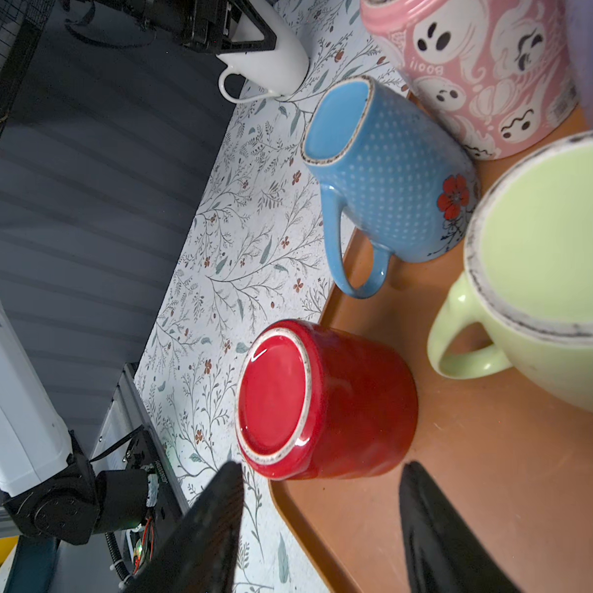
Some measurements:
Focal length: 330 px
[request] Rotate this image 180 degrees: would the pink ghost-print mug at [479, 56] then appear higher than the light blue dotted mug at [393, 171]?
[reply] No.
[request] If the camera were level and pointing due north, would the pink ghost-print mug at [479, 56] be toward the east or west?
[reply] East.
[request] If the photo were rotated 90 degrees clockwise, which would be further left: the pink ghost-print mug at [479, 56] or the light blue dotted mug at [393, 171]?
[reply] The light blue dotted mug.
